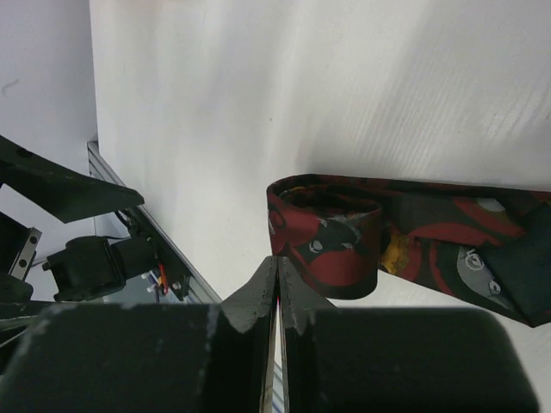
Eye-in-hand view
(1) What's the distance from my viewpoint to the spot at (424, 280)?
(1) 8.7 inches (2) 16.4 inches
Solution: 1
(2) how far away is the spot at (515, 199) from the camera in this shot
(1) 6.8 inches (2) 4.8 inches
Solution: 1
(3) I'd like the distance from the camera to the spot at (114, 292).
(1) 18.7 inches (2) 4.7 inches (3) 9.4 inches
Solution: 1
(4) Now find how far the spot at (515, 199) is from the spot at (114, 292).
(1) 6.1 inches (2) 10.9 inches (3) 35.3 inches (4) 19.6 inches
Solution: 4
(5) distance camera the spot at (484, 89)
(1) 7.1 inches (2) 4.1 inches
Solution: 1
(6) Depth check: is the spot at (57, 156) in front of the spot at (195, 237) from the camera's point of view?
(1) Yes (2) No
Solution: 2
